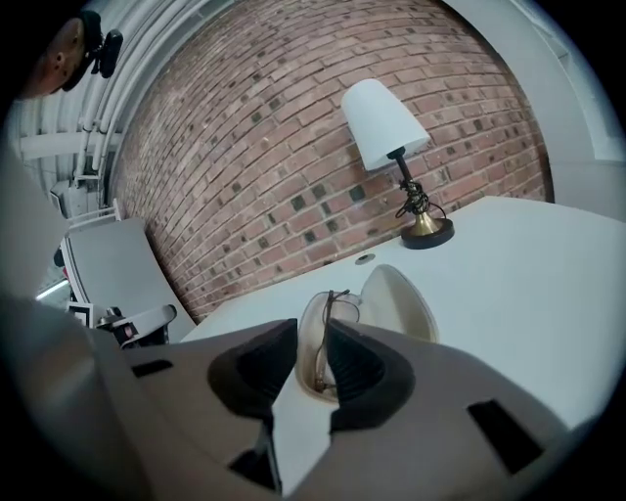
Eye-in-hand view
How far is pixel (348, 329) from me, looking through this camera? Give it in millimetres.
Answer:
87 millimetres.
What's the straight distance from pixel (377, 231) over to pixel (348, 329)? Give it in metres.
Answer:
0.407 metres.
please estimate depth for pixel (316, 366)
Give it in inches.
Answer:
4.8 inches.
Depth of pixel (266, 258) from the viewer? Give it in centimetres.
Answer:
55.2 centimetres.
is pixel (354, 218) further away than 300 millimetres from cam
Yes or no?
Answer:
Yes.
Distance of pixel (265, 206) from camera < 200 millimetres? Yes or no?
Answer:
No.
